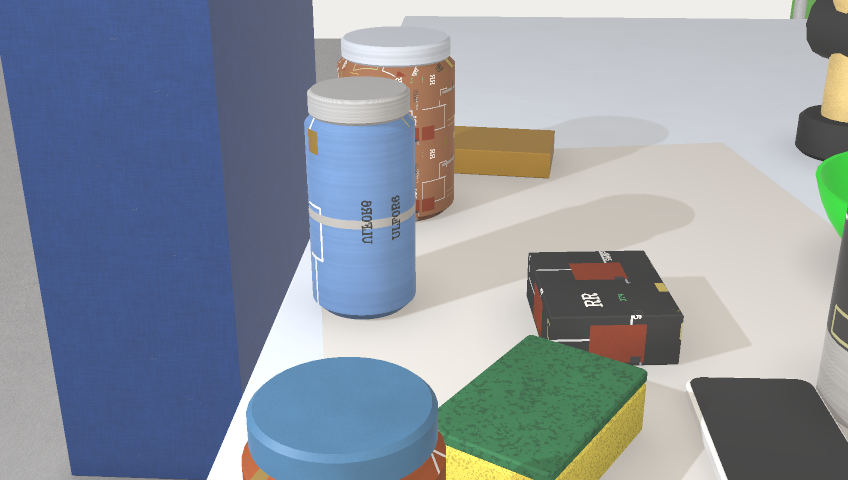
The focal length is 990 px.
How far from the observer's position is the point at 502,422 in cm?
44.3

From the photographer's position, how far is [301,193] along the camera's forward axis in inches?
82.49

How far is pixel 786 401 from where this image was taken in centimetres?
50.8

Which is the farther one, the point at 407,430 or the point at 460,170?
the point at 460,170

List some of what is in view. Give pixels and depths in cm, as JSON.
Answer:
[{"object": "sponge", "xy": [543, 415], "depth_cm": 44.8}]

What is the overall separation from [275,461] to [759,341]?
364mm

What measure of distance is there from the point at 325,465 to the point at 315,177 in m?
0.296

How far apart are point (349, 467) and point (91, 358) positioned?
1386mm

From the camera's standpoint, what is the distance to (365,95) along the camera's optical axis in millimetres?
565

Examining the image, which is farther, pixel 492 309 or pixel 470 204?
pixel 470 204

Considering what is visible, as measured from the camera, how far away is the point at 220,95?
56.32 inches

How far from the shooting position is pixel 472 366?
21.96 inches

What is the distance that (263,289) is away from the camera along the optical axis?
1.744 m

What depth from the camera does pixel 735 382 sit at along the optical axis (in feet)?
1.724

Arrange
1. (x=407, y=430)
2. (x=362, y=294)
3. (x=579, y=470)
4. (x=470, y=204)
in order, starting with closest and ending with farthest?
(x=407, y=430) < (x=579, y=470) < (x=362, y=294) < (x=470, y=204)

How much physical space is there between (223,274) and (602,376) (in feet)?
3.644

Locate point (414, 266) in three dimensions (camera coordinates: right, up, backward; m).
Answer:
(-0.006, -0.017, -0.619)

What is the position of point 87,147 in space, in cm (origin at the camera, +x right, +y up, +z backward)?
(-49.3, 13.6, -145.0)
